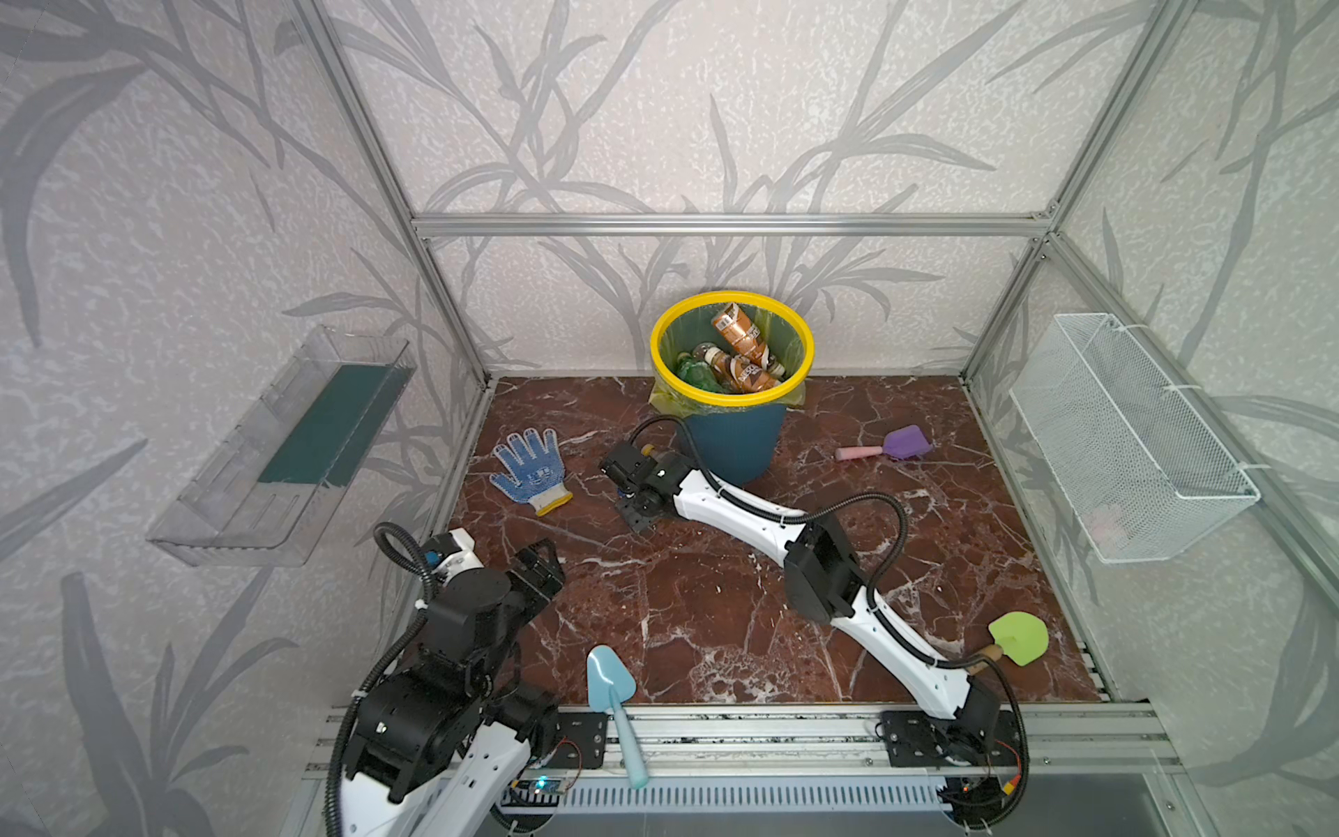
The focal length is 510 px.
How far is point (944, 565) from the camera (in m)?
0.936
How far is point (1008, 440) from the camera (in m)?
1.159
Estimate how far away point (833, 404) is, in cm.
119.1
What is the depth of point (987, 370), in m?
1.231
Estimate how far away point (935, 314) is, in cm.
116.8
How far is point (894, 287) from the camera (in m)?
1.113
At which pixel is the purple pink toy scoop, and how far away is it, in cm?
(904, 443), 110.2 cm
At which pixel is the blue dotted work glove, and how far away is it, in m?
(538, 479), 1.045 m
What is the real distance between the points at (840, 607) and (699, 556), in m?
0.360
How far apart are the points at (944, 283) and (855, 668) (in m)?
0.798
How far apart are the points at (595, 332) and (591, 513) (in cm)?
43.3
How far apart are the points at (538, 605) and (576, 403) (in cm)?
65.5
